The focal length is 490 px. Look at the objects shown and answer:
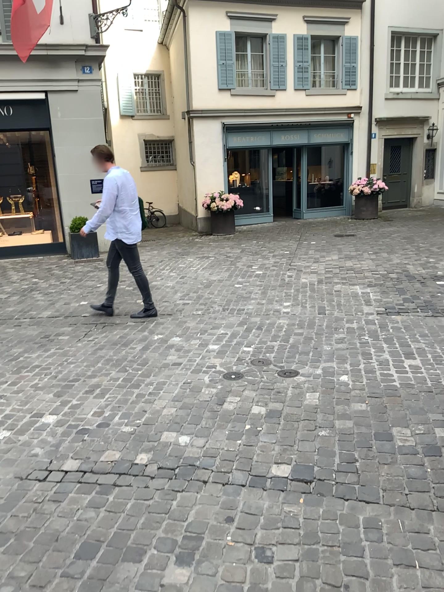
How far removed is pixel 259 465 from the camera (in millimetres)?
2678

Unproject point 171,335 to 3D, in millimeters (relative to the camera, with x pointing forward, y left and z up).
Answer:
(4758, 481, -442)

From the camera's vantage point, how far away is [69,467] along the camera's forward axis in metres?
2.75

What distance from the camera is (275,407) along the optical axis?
3.26 m

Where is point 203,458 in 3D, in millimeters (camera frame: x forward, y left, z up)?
(2768, 98, -945)

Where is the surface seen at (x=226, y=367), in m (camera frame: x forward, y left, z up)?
(3.93, -0.04, -0.62)

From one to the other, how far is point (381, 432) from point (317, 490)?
668 millimetres

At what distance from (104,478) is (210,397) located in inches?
39.8

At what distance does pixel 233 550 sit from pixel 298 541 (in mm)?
282

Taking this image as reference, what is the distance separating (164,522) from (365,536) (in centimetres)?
90

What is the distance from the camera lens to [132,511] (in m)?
2.36

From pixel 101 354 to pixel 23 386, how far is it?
0.75 metres

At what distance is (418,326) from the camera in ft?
15.2

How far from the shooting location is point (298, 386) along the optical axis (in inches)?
139

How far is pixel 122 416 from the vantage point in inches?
129

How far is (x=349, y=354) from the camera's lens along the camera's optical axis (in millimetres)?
4062

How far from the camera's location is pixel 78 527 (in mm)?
2260
